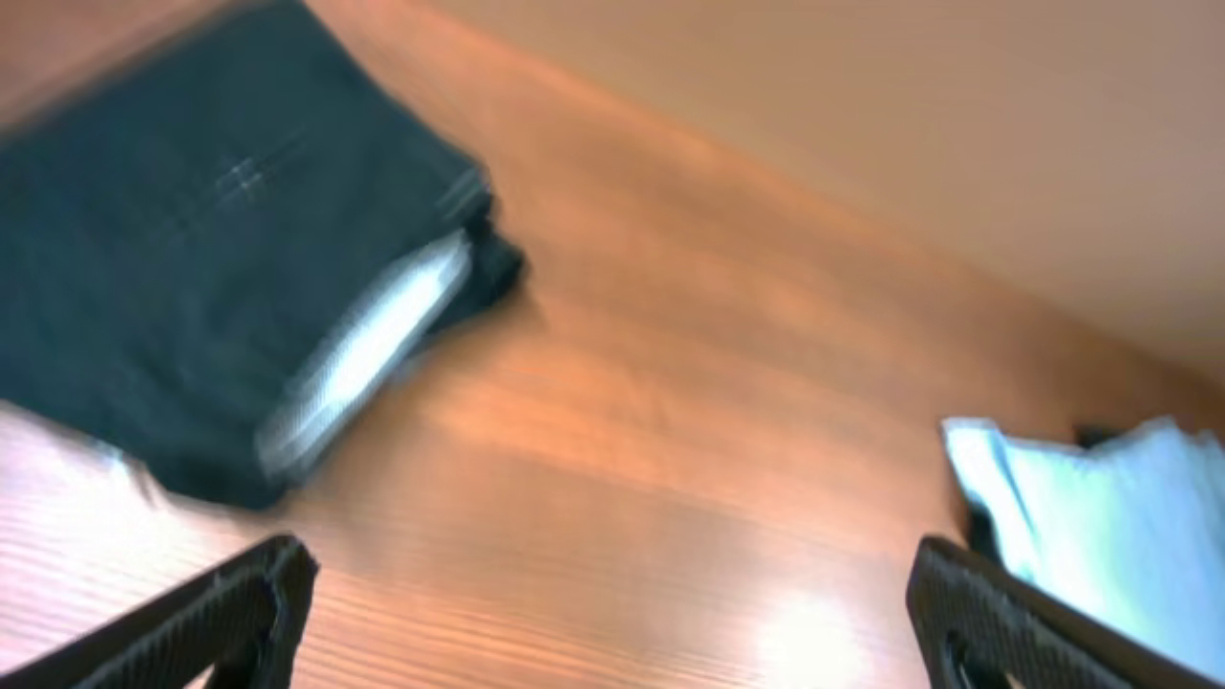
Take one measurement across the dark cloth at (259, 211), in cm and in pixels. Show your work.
True size ~ 25.2 cm
Opposite edges: (37, 413), (385, 98)
Size in the image = sqrt((385 - 37)**2 + (413 - 98)**2) = 469 px
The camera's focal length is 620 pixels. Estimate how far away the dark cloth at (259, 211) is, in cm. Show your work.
Depth = focal length * true size / size in the image = 620 * 25.2 / 469 = 33.3 cm
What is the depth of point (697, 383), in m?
0.571
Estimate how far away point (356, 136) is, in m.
0.382
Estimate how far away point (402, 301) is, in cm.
39.9
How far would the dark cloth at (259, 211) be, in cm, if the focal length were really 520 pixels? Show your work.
Depth = focal length * true size / size in the image = 520 * 25.2 / 469 = 27.9 cm
